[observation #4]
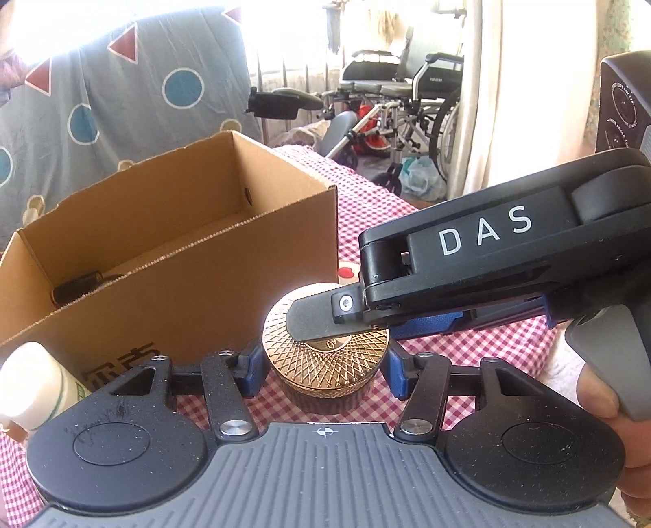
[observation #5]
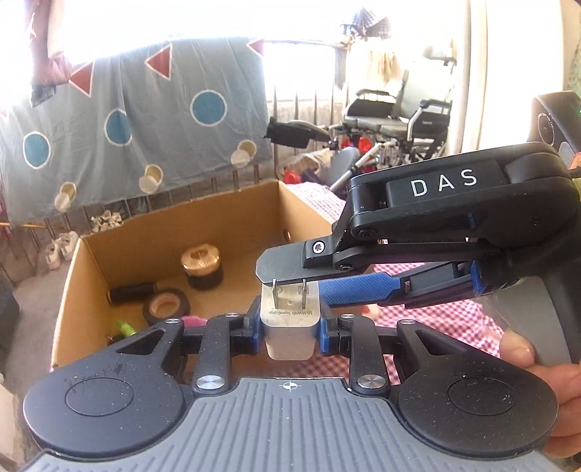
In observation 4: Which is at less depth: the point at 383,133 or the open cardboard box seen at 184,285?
The open cardboard box seen at 184,285
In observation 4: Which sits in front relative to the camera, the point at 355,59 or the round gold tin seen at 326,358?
The round gold tin seen at 326,358
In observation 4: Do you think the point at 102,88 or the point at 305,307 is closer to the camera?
The point at 305,307
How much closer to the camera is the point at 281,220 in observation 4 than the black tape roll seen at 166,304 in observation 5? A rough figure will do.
0.14 metres
